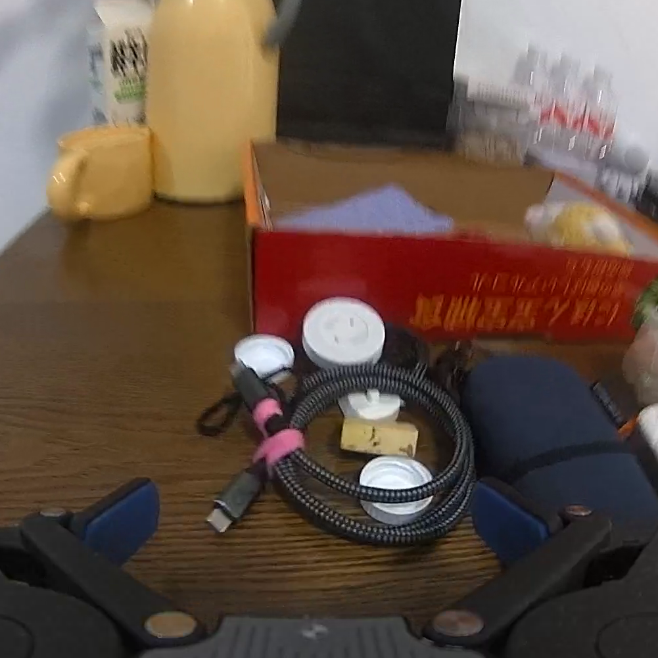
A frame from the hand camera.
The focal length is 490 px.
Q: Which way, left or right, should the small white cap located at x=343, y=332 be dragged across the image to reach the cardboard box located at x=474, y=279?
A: right
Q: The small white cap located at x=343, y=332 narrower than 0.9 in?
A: no
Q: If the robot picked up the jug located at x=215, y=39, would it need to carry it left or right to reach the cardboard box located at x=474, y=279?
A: right
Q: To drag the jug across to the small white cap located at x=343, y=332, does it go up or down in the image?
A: down
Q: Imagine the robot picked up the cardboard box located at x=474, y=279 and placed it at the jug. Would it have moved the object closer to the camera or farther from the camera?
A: farther
